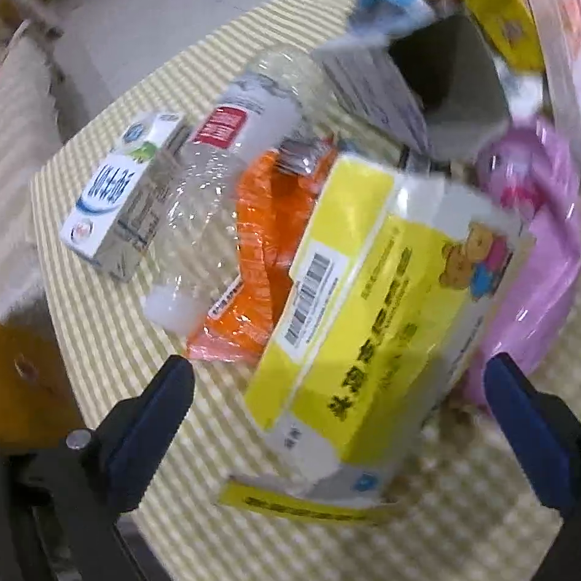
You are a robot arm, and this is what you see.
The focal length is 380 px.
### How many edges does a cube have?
12 edges

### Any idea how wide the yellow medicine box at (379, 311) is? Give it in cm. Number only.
7.1

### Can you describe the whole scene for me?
A cluttered table with a checked cover holds a yellow and white box with cartoon bears, a clear plastic bottle, a small white and blue carton, and orange and purple plastic packaging. An open box and more packaging sit at the far side. Two dark gripper fingers reach in from the lower edges of the view.

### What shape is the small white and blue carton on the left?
It is a rectangular box shape, longer than it is wide.

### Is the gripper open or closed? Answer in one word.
Open

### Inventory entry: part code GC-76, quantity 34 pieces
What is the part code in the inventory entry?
GC-76

